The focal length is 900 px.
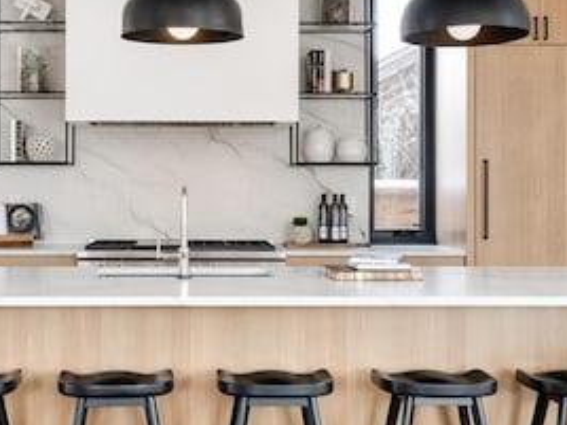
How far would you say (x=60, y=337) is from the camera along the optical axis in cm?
304

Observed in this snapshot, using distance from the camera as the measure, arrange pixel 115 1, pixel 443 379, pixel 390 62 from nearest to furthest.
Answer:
pixel 443 379, pixel 115 1, pixel 390 62

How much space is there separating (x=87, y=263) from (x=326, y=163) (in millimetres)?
1558

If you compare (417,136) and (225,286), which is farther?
(417,136)

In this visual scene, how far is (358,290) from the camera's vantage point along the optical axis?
9.70ft

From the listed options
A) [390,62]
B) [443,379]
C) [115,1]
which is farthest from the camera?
[390,62]

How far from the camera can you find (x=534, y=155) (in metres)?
5.20

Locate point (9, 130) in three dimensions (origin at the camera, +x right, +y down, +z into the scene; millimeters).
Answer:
(-1615, -487, 5183)

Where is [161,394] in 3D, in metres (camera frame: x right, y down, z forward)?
(-0.37, 0.56, 2.76)

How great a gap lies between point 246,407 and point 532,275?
4.23 ft

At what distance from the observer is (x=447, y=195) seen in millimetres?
5483

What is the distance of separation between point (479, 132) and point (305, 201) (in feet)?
3.48

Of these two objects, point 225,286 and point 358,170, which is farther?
point 358,170

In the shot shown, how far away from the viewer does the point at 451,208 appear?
5404 millimetres

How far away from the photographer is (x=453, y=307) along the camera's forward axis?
10.3 ft

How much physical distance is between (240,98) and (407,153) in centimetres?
132

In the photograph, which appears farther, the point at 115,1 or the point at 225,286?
the point at 115,1

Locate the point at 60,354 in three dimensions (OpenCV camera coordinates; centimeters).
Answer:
(-76, 48, 304)

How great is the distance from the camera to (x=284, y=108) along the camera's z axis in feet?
16.1

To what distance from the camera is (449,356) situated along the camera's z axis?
3.19 metres

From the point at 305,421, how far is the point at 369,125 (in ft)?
9.46

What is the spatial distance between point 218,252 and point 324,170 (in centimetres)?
100

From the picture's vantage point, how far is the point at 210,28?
2877mm
